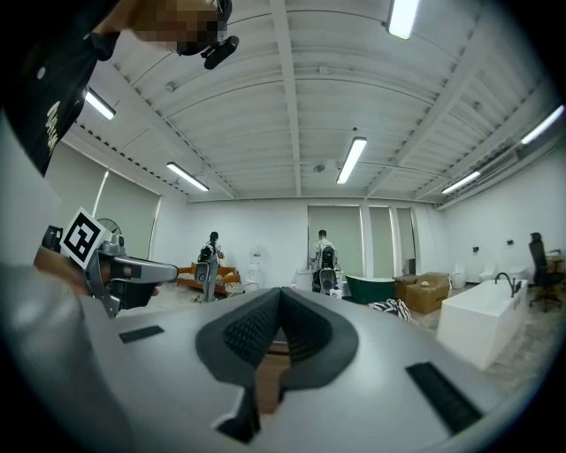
Measured from the camera, the closer of point (314, 157) and point (260, 240) is point (314, 157).
The distance from point (398, 267) to point (205, 196) is twenty feet.
The scene depth at point (398, 267) is nine feet.
The distance from the camera to point (263, 231) is twelve feet.
From where the picture was taken, point (261, 196) is about twelve feet away.
The z-distance from the camera to point (187, 208) is thirteen feet.
Point (205, 196) lies at roughly thirteen feet from the camera.
